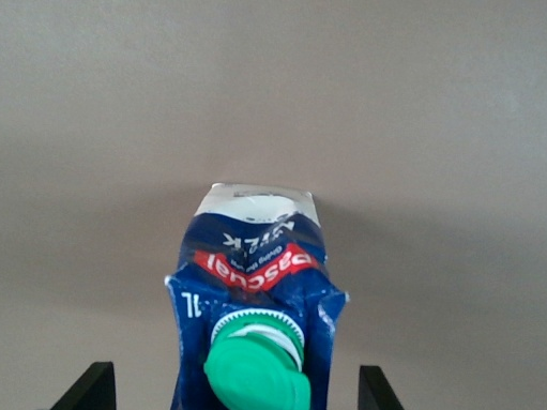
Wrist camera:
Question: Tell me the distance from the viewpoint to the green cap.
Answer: 12.6 cm

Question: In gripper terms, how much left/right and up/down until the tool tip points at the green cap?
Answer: 0.6 cm right; 2.0 cm up

